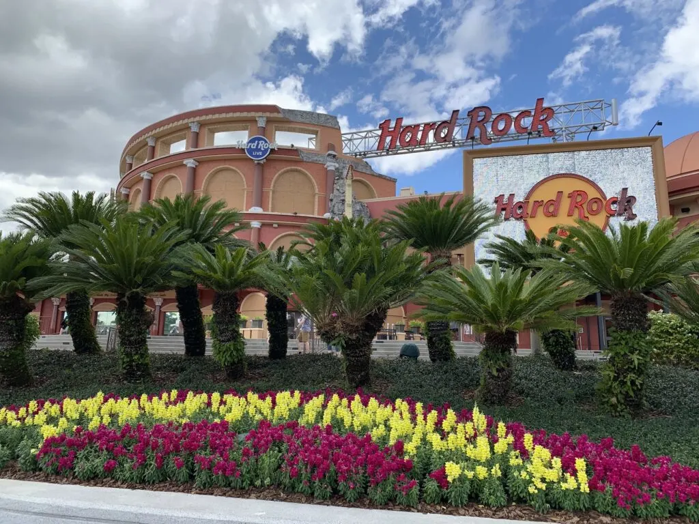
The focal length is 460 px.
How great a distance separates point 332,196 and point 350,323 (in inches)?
912

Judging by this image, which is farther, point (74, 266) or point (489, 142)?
point (489, 142)

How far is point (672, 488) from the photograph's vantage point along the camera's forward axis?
4.92 m

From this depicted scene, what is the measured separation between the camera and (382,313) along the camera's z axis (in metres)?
12.0

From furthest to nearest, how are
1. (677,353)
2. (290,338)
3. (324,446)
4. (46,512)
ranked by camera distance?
(290,338), (677,353), (324,446), (46,512)

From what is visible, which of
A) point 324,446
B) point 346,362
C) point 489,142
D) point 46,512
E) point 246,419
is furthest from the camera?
point 489,142

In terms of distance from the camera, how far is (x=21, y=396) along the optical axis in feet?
37.4

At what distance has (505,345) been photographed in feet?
32.6

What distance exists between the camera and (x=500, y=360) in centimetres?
991

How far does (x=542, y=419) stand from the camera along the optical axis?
857 cm

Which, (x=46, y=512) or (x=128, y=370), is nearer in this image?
(x=46, y=512)

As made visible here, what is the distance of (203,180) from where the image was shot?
113 ft

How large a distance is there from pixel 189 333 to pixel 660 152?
77.4 feet

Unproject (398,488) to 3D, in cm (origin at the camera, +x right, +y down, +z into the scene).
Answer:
(54, 249, 511)

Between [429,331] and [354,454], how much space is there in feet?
30.8

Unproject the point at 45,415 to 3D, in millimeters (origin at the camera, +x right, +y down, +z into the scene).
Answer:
(-5421, 2732, 8273)

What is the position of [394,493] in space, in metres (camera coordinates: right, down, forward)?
(0.50, 2.57, 5.16)

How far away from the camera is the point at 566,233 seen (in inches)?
922

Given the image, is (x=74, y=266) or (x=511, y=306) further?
(x=74, y=266)

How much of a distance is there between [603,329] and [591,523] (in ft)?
72.8

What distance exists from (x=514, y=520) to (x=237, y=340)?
9.29m

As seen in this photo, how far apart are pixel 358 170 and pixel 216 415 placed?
29435 mm

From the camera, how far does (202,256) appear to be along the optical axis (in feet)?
41.3
